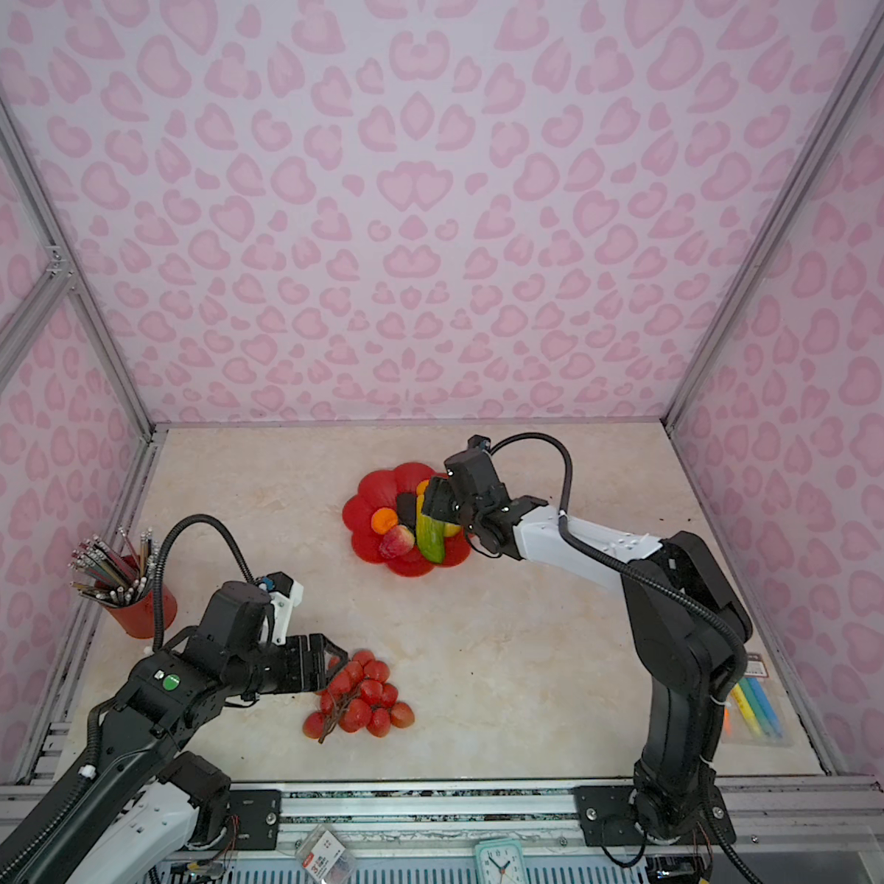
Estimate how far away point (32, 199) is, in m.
0.856
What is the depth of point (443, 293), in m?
1.034
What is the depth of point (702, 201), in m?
0.907
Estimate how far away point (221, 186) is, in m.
0.887
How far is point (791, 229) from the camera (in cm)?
89.9
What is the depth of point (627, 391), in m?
1.217
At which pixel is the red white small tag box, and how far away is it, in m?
(323, 845), 0.707 m
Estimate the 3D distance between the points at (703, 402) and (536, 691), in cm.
73.1
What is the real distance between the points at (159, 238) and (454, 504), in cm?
67.4
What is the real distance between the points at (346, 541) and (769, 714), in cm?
71.2
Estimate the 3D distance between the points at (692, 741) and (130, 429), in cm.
116.1
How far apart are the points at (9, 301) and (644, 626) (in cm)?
96.5
